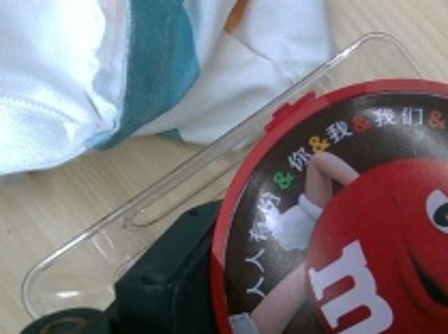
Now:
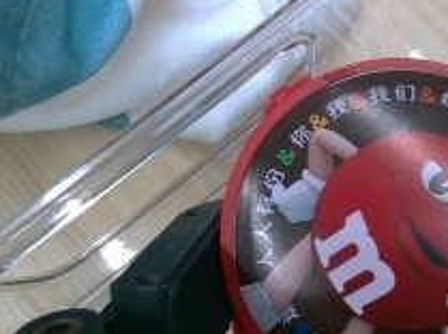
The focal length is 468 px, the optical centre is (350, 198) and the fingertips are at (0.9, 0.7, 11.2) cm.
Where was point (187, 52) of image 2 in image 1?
[225, 92]
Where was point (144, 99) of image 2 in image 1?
[192, 120]
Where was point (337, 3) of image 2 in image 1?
[333, 74]
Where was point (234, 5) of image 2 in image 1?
[256, 64]
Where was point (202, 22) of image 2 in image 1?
[235, 73]
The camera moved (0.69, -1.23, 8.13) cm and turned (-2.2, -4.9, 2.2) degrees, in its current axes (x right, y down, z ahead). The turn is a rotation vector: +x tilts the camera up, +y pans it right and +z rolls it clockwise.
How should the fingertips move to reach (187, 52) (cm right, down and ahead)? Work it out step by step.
Match in image 1: (225, 92)
Lens distortion: small
With the camera's turn undone = (225, 92) rotated by (2.2, 4.9, -2.2) degrees = (262, 79)
Disparity in x = 262 - 187 = 75 px
Pixels from centre = 262 - 350 = -88 px
Depth = (focal length × move right - pixels from centre × move ahead) / disparity = (468 × 0.69 - (-88) × 8.13) / 75 = (322.92 - (-715.44)) / 75 = 1038.36 / 75 = 13.8 cm
Right of the camera = (x - centre x) × depth / focal length = (187 - 350) × 13.8 / 468 = -4.8 cm
Down from the camera = (y - centre y) × depth / focal length = (52 - 198) × 13.8 / 468 = -4.3 cm
From the fingertips = (right, down, depth) - fingertips = (-4.8, -4.3, 13.8) - (0.9, 0.7, 11.2) = (-5.7, -5.0, 2.6) cm
Between the fingers? no
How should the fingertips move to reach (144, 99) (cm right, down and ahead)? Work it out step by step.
Match in image 1: (192, 120)
Lens distortion: small
With the camera's turn undone = (192, 120) rotated by (2.2, 4.9, -2.2) degrees = (231, 109)
Disparity in x = 231 - 144 = 87 px
Pixels from centre = 231 - 350 = -119 px
Depth = (focal length × move right - pixels from centre × move ahead) / disparity = (468 × 0.69 - (-119) × 8.13) / 87 = (322.92 - (-967.47)) / 87 = 1290.39 / 87 = 14.8 cm
Right of the camera = (x - centre x) × depth / focal length = (144 - 350) × 14.8 / 468 = -6.5 cm
Down from the camera = (y - centre y) × depth / focal length = (99 - 198) × 14.8 / 468 = -3.1 cm
From the fingertips = (right, down, depth) - fingertips = (-6.5, -3.1, 14.8) - (0.9, 0.7, 11.2) = (-7.4, -3.8, 3.6) cm
Between the fingers? no
